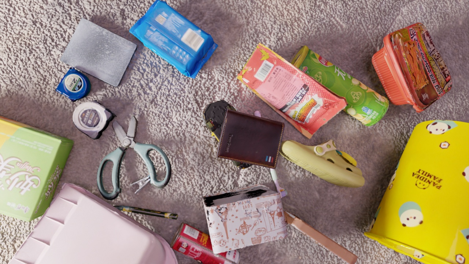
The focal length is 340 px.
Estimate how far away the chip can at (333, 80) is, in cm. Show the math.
Edges: (293, 57), (383, 116)
True size parallel to the image plane ~ 22.5 cm
Size in pixels = sqrt((383 - 293)**2 + (116 - 57)**2) = 108 px
Depth = focal length * true size / size in pixels = 340 * 22.5 / 108 = 70.8 cm
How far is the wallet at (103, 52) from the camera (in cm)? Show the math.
Edges: (70, 39), (127, 67)
True size parallel to the image plane ~ 12.5 cm
Size in pixels = sqrt((127 - 70)**2 + (67 - 39)**2) = 64 px
Depth = focal length * true size / size in pixels = 340 * 12.5 / 64 = 66.4 cm
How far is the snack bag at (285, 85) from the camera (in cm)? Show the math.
Edges: (246, 62), (331, 119)
True size parallel to the image plane ~ 20.4 cm
Size in pixels = sqrt((331 - 246)**2 + (119 - 62)**2) = 102 px
Depth = focal length * true size / size in pixels = 340 * 20.4 / 102 = 68.0 cm
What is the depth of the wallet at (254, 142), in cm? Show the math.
Edges: (220, 133), (280, 146)
True size parallel to the image plane ~ 12.1 cm
Size in pixels = sqrt((280 - 220)**2 + (146 - 133)**2) = 61 px
Depth = focal length * true size / size in pixels = 340 * 12.1 / 61 = 67.4 cm
